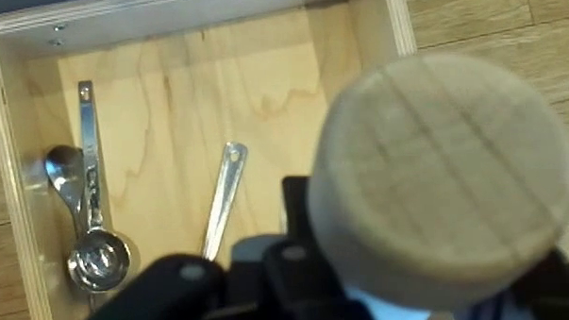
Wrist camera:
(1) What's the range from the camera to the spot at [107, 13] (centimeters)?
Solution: 43.2 centimeters
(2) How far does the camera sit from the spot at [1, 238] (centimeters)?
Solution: 104.9 centimeters
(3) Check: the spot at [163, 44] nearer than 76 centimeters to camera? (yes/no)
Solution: yes
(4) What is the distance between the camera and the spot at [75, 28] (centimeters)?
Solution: 44.3 centimeters
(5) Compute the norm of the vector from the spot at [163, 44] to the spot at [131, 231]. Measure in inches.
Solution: 5.5 inches
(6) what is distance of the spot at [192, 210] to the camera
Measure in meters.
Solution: 0.511 meters
